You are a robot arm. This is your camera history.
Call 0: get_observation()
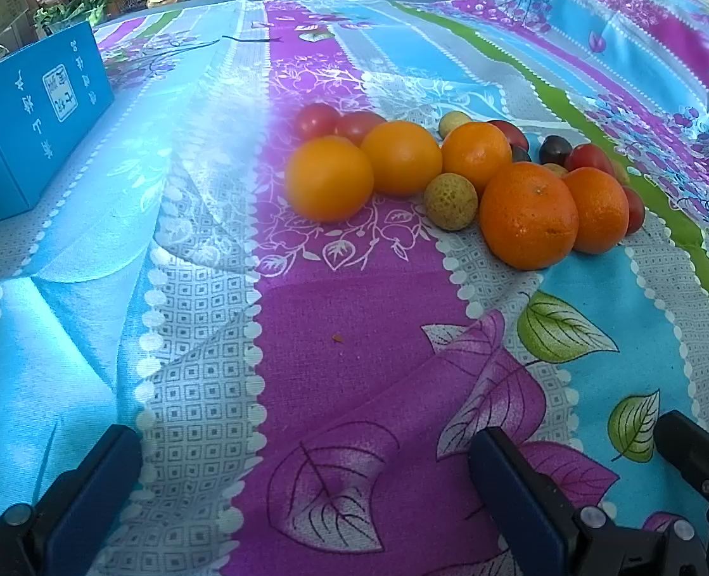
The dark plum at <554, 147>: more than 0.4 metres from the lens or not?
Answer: no
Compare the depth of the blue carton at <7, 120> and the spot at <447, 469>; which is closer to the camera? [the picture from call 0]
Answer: the spot at <447, 469>
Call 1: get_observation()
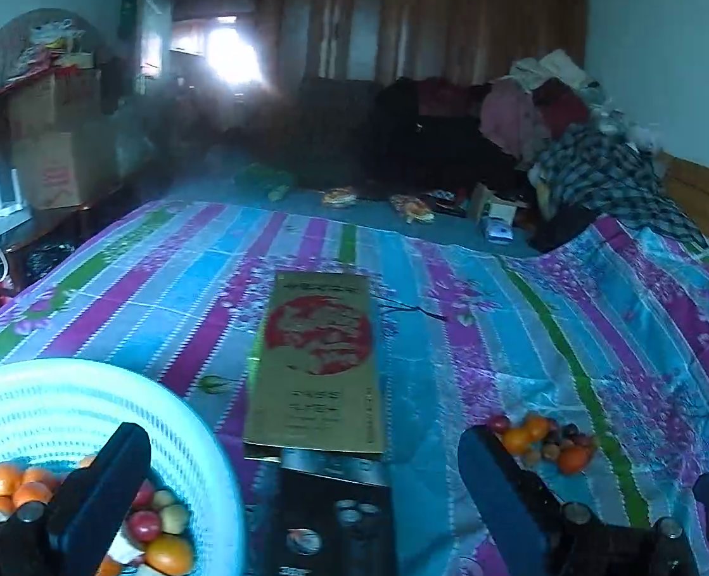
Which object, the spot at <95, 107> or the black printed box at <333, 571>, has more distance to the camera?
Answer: the spot at <95, 107>
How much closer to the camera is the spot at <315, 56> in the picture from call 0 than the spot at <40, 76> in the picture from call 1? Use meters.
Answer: 0.672 metres
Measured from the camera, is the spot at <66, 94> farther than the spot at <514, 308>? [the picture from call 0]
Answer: yes
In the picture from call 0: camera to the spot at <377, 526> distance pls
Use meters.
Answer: 0.085 metres
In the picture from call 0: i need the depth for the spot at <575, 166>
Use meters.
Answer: 0.182 metres
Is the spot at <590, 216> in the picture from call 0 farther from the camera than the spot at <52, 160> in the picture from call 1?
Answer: no
